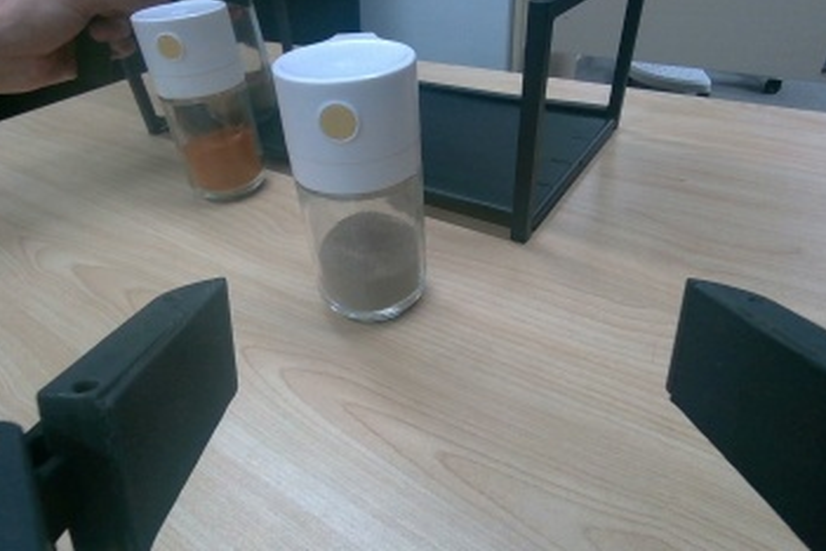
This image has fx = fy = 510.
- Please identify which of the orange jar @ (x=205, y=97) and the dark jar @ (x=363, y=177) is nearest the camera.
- the dark jar
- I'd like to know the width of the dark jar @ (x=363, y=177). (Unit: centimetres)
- 5.8 cm
